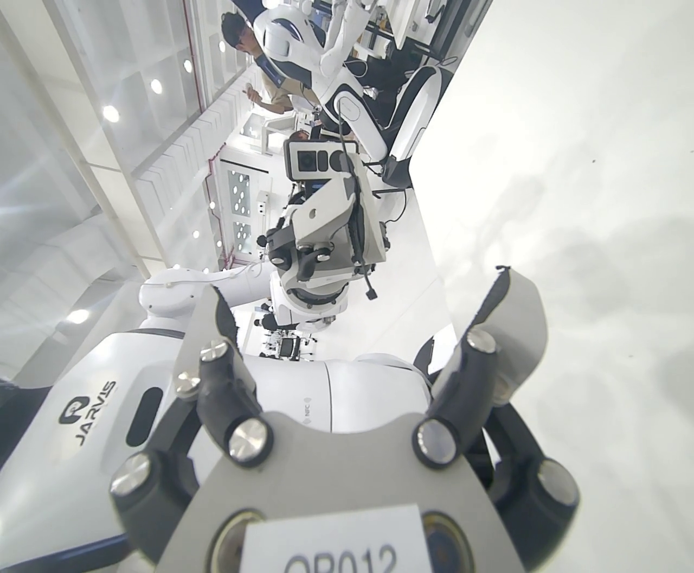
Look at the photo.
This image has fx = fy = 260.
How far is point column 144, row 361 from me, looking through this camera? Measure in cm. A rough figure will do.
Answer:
Estimated at 38 cm.
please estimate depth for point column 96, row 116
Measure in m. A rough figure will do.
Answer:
About 2.80 m.
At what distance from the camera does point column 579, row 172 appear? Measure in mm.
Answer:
196 mm.
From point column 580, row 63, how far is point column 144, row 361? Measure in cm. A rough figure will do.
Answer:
About 63 cm.
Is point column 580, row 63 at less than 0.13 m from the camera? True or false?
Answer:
False
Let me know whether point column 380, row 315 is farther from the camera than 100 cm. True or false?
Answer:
True
